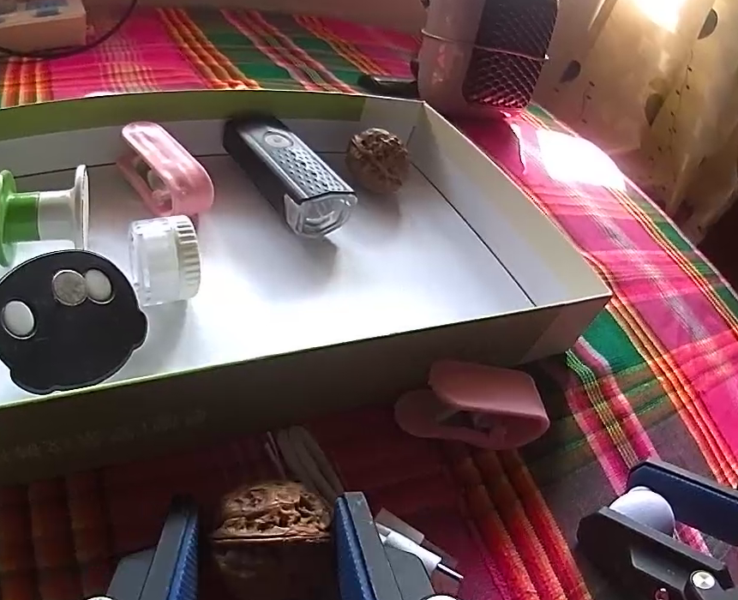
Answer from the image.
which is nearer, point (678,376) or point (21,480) Point (21,480)
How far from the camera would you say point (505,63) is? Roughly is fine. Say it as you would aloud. Thirty-five centimetres
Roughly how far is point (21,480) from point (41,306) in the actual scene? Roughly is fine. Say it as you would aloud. Five centimetres
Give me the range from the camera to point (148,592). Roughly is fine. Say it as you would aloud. Seven centimetres
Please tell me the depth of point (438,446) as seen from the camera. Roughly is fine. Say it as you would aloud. Sixteen centimetres
